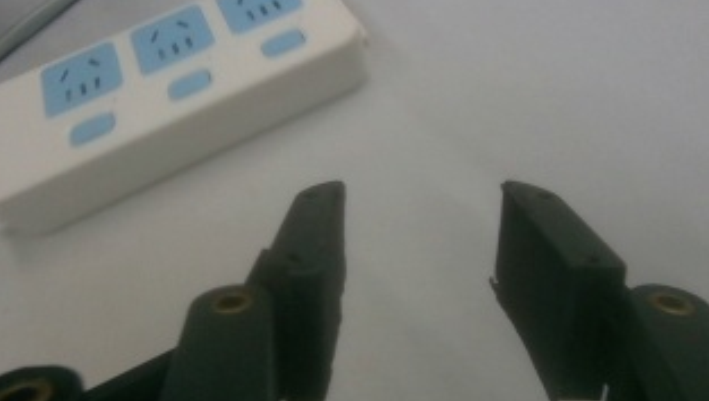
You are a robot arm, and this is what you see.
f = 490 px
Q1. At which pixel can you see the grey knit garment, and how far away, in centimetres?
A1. I don't see the grey knit garment anywhere in the frame.

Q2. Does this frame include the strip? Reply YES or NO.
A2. YES

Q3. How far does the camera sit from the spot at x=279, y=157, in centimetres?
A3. 21.6 cm or so.

